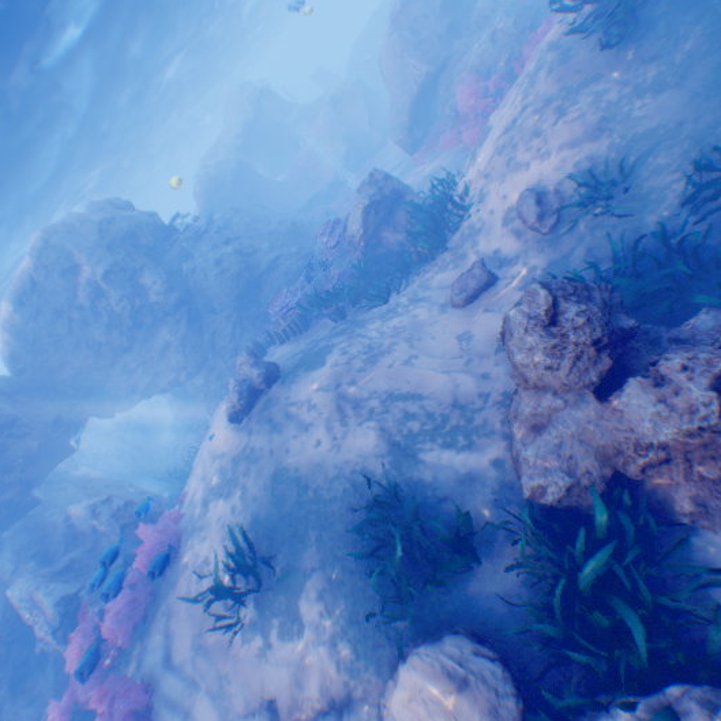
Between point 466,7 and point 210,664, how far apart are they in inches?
1000

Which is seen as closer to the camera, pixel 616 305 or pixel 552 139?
pixel 616 305

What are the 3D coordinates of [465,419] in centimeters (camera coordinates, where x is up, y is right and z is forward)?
(-97, 177, 771)

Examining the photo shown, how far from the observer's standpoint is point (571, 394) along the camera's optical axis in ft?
18.0

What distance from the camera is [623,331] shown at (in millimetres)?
5672

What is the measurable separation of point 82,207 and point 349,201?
1815cm

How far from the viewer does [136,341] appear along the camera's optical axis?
16078 mm

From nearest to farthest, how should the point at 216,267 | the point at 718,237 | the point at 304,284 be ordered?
the point at 718,237, the point at 304,284, the point at 216,267

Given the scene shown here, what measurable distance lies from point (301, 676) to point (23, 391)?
12.7 m

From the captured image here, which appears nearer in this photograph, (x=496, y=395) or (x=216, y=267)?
(x=496, y=395)

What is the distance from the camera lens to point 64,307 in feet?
47.6

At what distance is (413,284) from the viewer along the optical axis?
40.3 feet

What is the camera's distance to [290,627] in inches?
286

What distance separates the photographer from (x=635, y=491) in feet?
17.8

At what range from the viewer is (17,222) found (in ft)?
63.7

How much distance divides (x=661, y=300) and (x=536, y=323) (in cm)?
240

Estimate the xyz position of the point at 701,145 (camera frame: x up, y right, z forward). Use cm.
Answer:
(355, 554, 732)

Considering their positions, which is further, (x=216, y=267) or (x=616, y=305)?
(x=216, y=267)

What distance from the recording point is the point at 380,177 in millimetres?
14294

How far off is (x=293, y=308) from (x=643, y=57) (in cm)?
1038

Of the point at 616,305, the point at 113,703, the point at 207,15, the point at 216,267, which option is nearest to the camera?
the point at 616,305

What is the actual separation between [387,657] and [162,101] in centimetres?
3251

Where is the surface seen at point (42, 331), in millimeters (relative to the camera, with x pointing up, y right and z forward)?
(1008, -10962, 14252)
